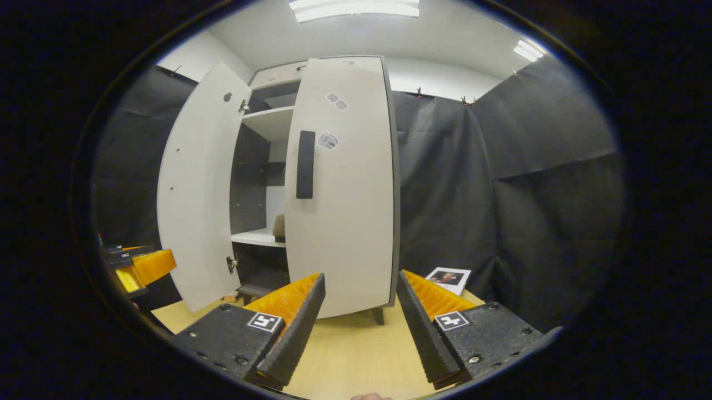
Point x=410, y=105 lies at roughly 101.9 cm from the camera.
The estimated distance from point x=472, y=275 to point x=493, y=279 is 19.1 cm.
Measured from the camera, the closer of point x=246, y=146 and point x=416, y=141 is point x=246, y=146.
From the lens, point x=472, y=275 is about 91.1 cm away.
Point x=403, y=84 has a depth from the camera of 104.5 cm.
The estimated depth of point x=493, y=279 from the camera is 85.3 cm.
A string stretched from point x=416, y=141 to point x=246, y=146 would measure 92.3 cm.
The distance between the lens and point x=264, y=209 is 70.1 cm.
